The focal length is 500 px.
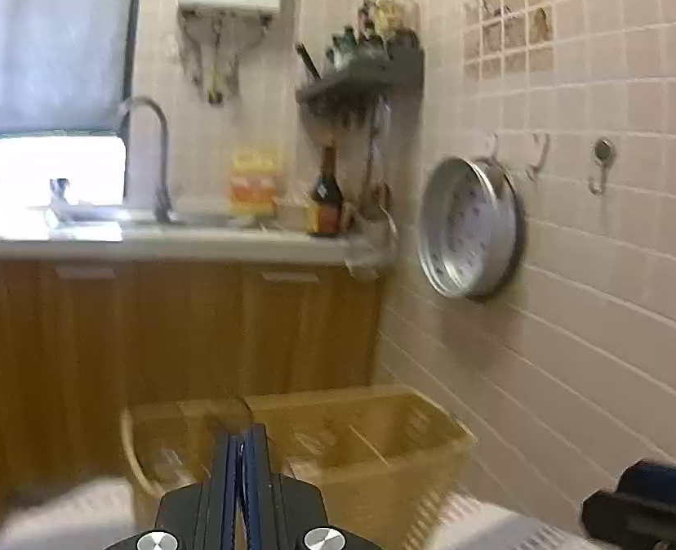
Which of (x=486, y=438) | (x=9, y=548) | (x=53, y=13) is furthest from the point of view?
(x=53, y=13)

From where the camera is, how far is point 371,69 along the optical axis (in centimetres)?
111.4

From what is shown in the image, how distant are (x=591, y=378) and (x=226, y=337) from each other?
2.865 ft

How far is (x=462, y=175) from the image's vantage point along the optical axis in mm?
963

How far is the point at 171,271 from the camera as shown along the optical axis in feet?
3.782

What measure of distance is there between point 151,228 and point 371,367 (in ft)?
2.338

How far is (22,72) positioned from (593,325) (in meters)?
1.764

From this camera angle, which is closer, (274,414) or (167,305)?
(274,414)

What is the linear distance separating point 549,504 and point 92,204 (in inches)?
62.36

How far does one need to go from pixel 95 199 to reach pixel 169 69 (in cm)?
52.7

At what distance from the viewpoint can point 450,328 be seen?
3.424ft

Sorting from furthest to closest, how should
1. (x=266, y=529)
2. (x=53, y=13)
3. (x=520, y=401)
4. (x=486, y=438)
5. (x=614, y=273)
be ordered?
(x=53, y=13) → (x=486, y=438) → (x=520, y=401) → (x=614, y=273) → (x=266, y=529)

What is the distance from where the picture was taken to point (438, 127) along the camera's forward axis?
3.599ft

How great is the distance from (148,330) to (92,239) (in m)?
0.265

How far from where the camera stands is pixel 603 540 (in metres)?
0.142

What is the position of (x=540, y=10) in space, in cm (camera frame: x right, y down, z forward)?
(36.8, -45.5, 73.5)

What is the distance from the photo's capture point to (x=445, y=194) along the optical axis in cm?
102.7

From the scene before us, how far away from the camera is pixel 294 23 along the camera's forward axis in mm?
1629

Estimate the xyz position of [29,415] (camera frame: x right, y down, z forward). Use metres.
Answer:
(-0.801, 0.364, 1.105)

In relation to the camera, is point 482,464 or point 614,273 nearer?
point 614,273

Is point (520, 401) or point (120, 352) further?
point (120, 352)

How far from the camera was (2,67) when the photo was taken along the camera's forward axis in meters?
1.340

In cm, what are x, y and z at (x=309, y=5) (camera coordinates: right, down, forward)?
(-5.8, -90.7, 152.3)
